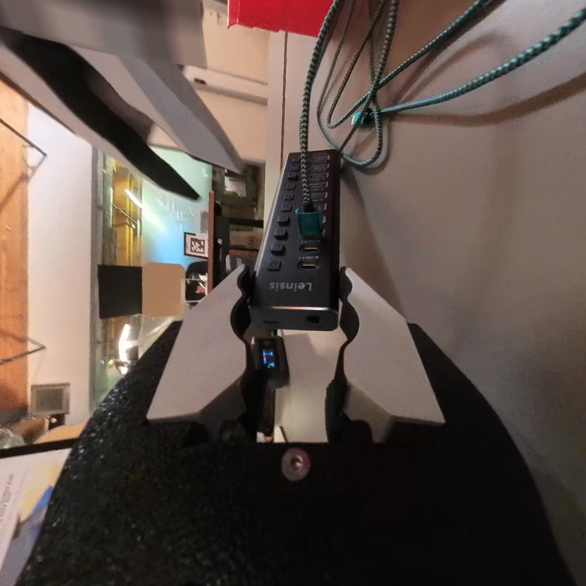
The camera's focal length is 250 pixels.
(1) Distance of the point at (427, 200) from the lens?
Solution: ~13 cm
(2) Pick the farther one: the point at (73, 377) or the table at (475, 253).
Solution: The point at (73, 377)
(3) What's the straight distance from the table at (475, 253) over to the point at (28, 383)?
Solution: ~464 cm
(4) How do the point at (200, 167) and the point at (439, 280) compare, which is closer to the camera?
Solution: The point at (439, 280)
(5) Find the distance between the point at (344, 307) and the camera.
Solution: ~11 cm
